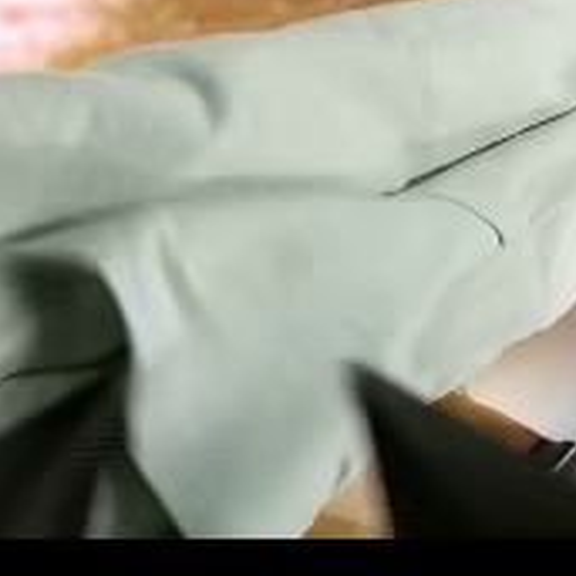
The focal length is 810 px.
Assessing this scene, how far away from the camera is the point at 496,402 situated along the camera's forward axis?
0.482 m

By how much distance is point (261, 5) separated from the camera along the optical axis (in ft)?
0.787

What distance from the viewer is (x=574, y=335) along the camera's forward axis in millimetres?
544

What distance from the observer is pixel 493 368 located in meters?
0.462

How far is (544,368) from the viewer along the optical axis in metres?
0.522

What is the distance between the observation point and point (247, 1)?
236 mm

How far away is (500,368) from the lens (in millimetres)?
468
